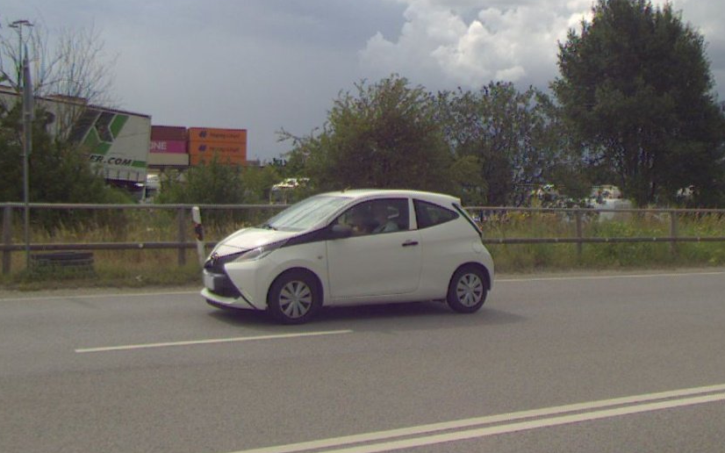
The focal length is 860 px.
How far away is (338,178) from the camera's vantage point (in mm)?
24011

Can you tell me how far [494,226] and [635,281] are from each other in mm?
4138

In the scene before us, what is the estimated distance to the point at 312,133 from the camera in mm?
24895

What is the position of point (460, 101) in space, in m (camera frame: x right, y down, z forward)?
(3.45, -4.19, 29.93)

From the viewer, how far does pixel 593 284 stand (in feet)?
43.8

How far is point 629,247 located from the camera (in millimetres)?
18399

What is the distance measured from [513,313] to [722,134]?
4456cm

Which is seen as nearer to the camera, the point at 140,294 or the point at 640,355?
the point at 640,355

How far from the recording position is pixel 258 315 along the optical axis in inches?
380

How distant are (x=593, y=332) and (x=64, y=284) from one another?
273 inches

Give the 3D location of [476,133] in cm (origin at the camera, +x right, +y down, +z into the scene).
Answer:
(412, -326, 3106)

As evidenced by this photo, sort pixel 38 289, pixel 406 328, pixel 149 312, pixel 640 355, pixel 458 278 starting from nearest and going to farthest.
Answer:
pixel 640 355, pixel 406 328, pixel 149 312, pixel 458 278, pixel 38 289

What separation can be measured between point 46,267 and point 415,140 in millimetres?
13950

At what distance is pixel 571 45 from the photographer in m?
49.2

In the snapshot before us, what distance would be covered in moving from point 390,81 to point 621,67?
26.4m

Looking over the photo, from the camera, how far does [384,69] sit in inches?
939

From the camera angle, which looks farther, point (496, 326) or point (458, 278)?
point (458, 278)

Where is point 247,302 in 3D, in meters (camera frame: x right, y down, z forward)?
(-1.37, 0.88, 10.48)

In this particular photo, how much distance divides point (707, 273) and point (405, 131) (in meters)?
10.9

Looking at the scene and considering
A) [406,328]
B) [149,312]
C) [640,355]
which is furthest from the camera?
[149,312]

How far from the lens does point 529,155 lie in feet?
91.1

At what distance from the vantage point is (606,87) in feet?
151

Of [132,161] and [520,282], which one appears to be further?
[132,161]
